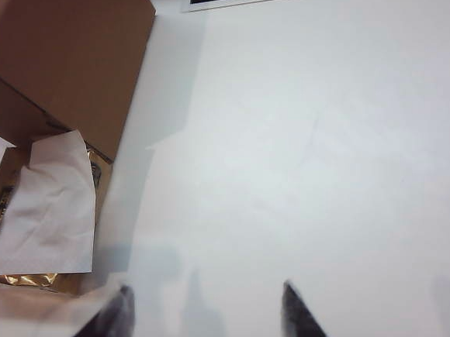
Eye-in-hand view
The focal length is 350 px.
1. Which way should I jog the tool to line it up with the tissue pack, left or right? Return JSON.
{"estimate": "left"}
2. fingertips to the tissue pack, forward component along the tool axis only in cm? Return JSON.
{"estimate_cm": 17.8}
3. With 10 cm more along my pointing direction, would I still be short of the box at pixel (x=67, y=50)? Return JSON.
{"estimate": true}
4. Quick one: lateral offset from the jaws to the box in cm? Return JSON. Count right as positive.
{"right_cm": -16.0}
